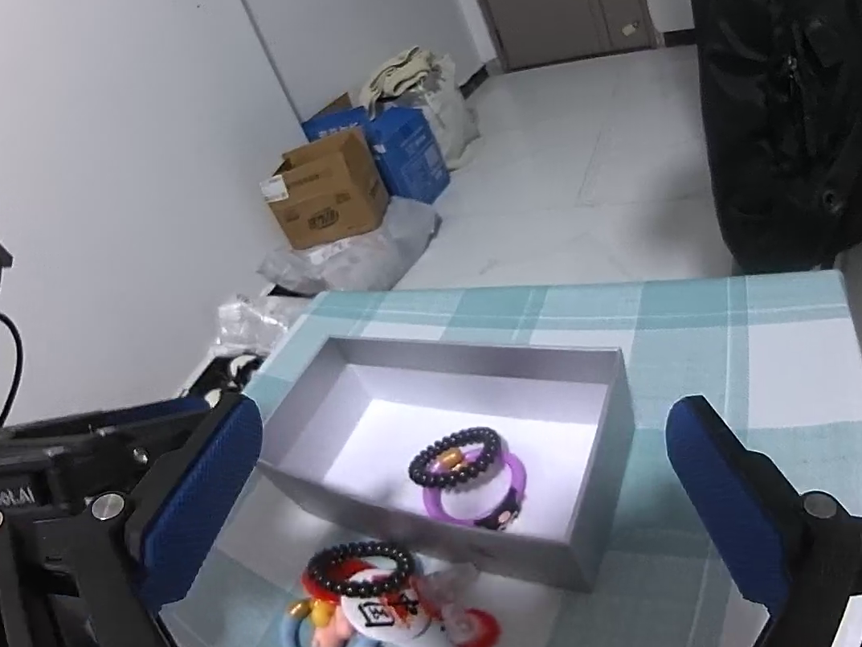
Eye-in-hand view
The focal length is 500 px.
Horizontal move in the image needed to bring the box at x=326, y=192 to the tall black bag at x=786, y=87: right.
Sliding the plastic bag at x=371, y=260 over to the tall black bag at x=786, y=87 would move it in the image in this vertical direction: up.
direction to move the tall black bag at x=786, y=87 to reach the plastic bag at x=371, y=260, left or right: left
Camera depth of the tall black bag at x=786, y=87 relative to the box at x=326, y=192: closer.
versus the plastic bag at x=371, y=260, the tall black bag at x=786, y=87 in camera depth: closer
